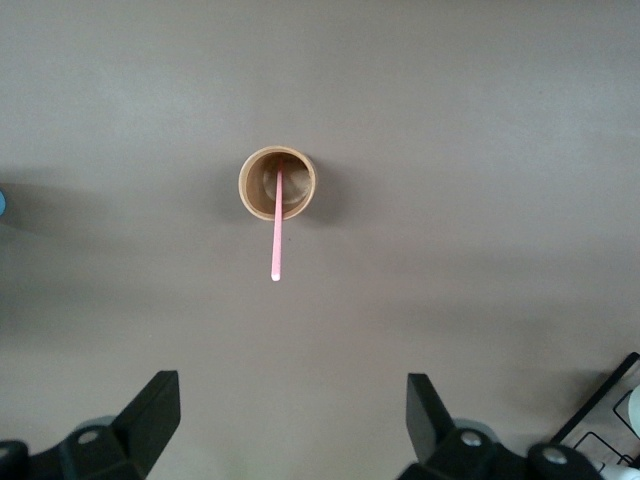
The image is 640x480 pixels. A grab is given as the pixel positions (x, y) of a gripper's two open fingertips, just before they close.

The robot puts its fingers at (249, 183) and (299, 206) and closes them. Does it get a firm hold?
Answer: No

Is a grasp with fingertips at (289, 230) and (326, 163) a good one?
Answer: No

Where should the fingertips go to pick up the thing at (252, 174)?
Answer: [[235, 181], [311, 211]]

